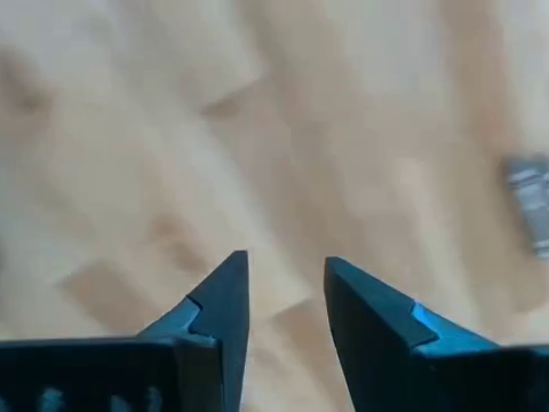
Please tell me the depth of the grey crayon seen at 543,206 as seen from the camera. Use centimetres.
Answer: It's about 25.5 centimetres away.
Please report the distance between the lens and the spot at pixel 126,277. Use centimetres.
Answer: About 23.2 centimetres.
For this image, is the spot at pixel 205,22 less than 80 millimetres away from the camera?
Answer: No
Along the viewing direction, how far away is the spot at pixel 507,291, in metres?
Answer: The camera is 0.286 metres from the spot at pixel 507,291.
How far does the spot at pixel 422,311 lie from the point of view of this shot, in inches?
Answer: Maybe 2.9 inches.
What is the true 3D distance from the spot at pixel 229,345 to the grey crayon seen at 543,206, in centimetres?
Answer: I'd say 26.7 centimetres.
